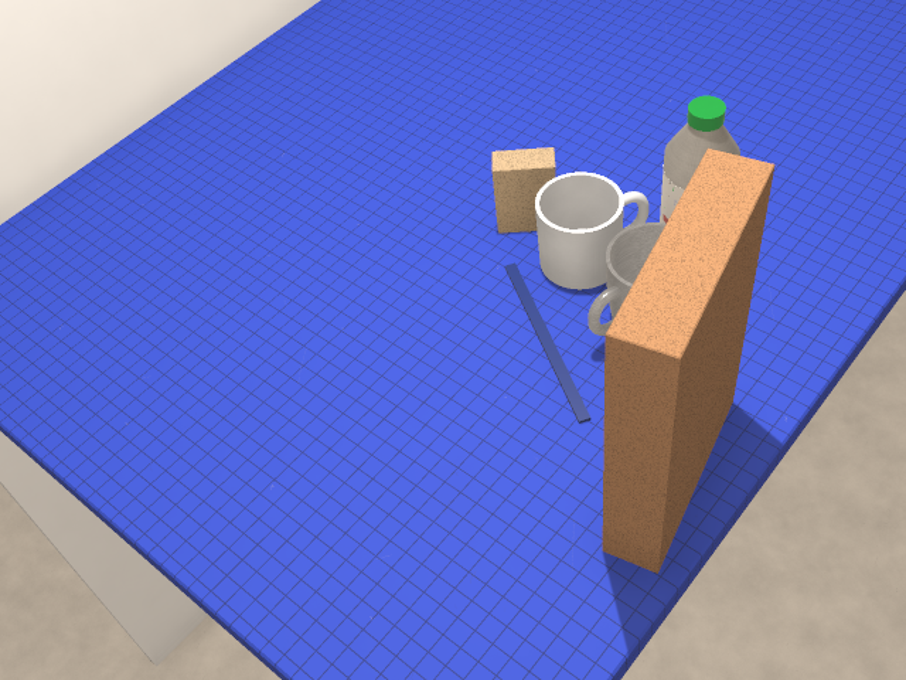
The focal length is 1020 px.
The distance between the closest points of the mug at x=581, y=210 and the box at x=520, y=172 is 0.6 cm.
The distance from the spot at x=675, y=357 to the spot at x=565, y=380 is 31.2 cm.
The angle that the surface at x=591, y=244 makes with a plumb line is 1 degree.
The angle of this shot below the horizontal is 50 degrees.
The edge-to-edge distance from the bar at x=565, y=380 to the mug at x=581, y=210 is 2.1 cm.
